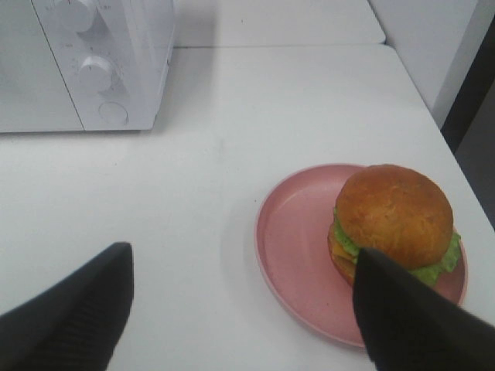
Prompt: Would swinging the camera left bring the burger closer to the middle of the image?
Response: no

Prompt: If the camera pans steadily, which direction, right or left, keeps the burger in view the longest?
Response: right

